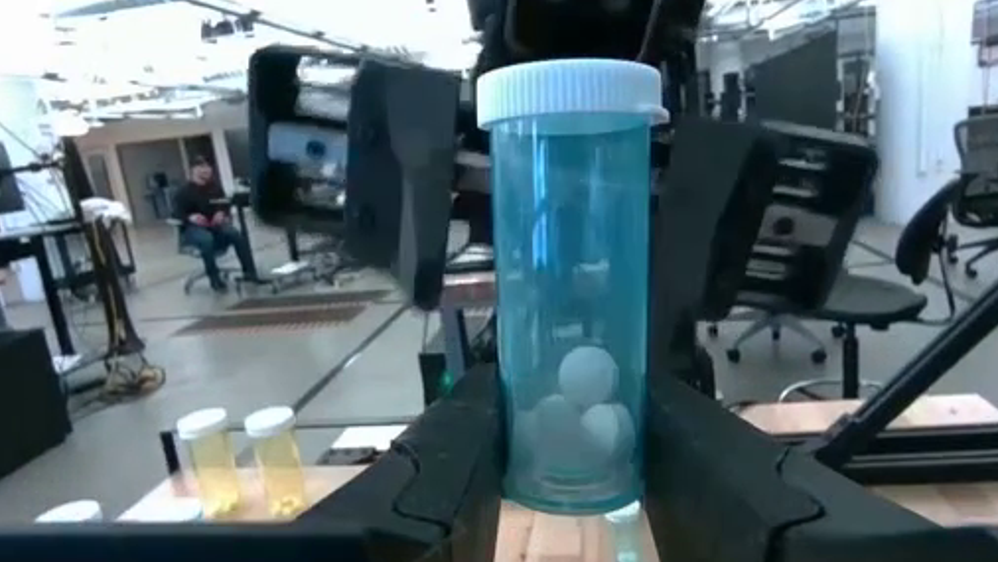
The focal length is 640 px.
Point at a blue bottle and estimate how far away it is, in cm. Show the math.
Pixel: (570, 113)
Opposite edges: (568, 59), (602, 512)
Size in pixels = √((602 - 568)² + (512 - 59)²) = 454 px
Physical size ≈ 6.3 cm
Distance = focal length × physical size / size in pixels = 640 × 6.3 / 454 = 8.9 cm
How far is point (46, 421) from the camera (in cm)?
284.2
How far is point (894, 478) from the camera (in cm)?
57.3
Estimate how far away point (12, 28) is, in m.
4.318
